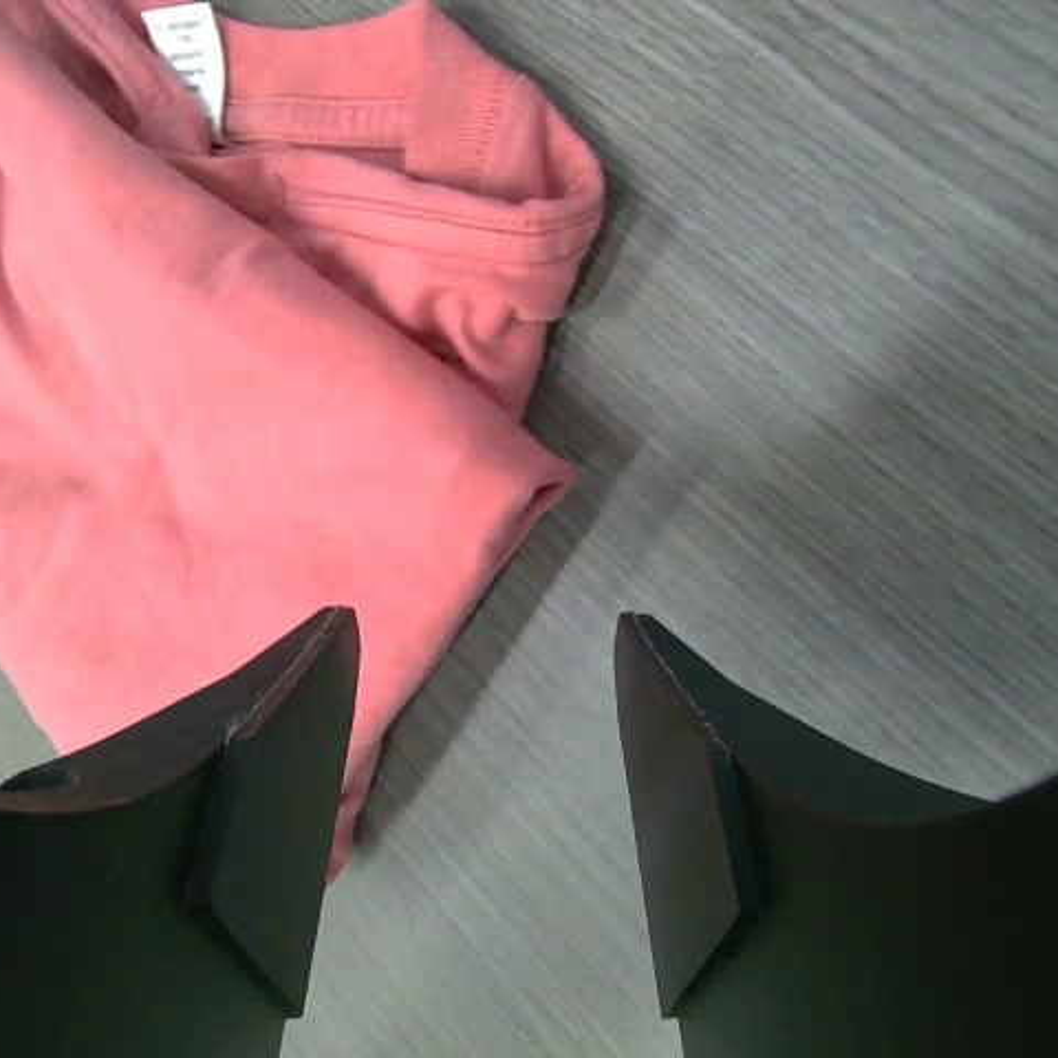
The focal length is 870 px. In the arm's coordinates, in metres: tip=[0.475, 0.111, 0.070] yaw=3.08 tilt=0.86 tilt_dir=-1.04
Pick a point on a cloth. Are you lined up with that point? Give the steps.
Cloth: at (201, 391)
Going straight down, the gripper lands at: (614, 571)
Error right in the image ≈ -0.097 m
Error up in the image ≈ 0.039 m
Image right, in the arm's axes = (cos(yaw), sin(yaw)) = (cos(3.08), sin(3.08)) = (-0.998, 0.062)
Image up, in the arm's axes = (-sin(yaw), cos(yaw)) = (-0.062, -0.998)
Move = error right · image right + error up · image up = -0.097 · (-0.998, 0.062) + 0.039 · (-0.062, -0.998) = (0.094, -0.045) m
New position = tip + move = (0.475, 0.111) + (0.094, -0.045) = (0.569, 0.066) m
Distance to move = √(0.094² + (-0.045)²) = 0.104 m
Lined up (within 0.02 m)? 0.104 ≥ 0.02, so no
